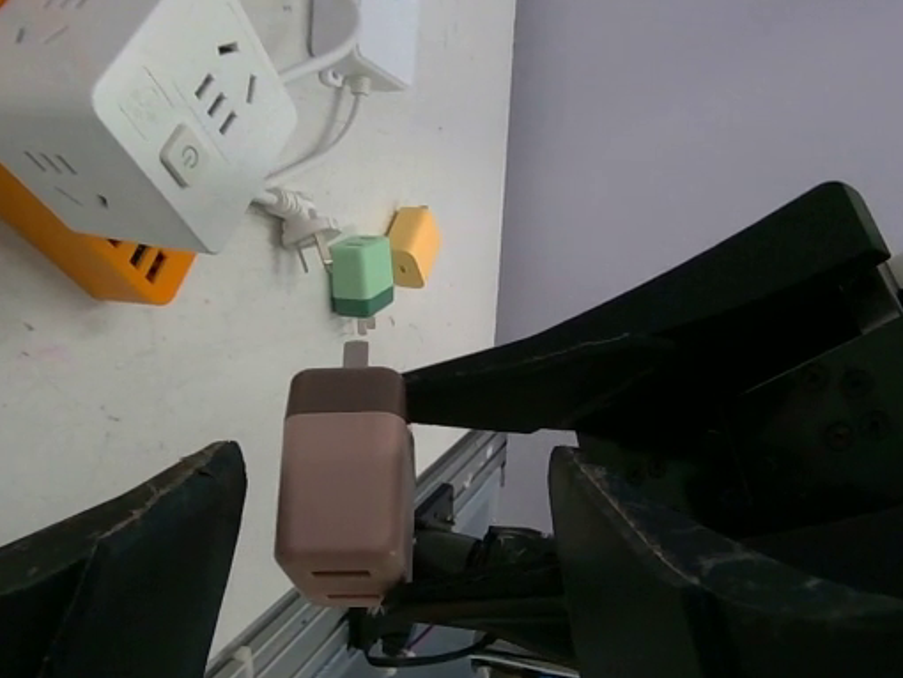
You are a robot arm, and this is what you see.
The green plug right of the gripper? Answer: No.
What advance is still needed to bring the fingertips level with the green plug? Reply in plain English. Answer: The approach depth from the fingertips to the green plug is about 24.3 cm.
